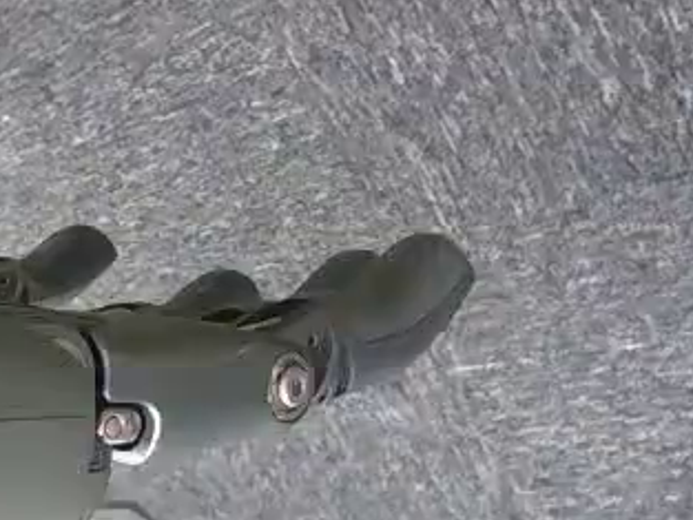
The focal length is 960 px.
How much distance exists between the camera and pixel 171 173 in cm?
87.2

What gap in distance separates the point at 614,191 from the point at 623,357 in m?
0.143

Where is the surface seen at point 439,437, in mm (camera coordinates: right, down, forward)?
(79, 157, 900)

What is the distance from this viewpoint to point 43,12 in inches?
32.77

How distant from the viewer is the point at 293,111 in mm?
778

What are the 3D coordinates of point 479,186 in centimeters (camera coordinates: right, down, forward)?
(9.7, -5.6, 74.1)

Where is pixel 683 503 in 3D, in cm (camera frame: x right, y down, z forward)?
(25.9, 18.8, 81.9)

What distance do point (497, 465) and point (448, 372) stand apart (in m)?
0.099

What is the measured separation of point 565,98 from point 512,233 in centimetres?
12.2

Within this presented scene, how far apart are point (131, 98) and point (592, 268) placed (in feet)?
1.360

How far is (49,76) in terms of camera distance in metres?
0.871

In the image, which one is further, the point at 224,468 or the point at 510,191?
the point at 224,468

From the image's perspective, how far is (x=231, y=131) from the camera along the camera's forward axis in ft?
2.680

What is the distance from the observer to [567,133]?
2.251ft

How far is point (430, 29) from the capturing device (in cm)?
68.6

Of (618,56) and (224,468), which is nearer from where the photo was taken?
(618,56)

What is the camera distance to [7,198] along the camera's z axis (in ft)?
3.236

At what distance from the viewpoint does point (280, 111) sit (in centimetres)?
78.4

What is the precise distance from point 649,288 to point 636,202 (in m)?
0.070

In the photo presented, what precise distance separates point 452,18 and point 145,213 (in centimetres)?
38.2
